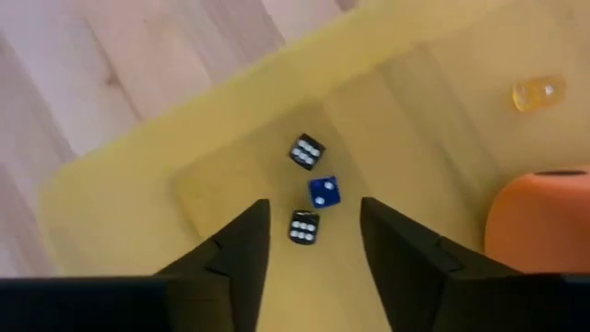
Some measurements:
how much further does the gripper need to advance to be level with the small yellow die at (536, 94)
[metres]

0.04

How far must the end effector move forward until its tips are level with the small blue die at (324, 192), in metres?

0.04

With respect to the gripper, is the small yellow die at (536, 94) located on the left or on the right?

right

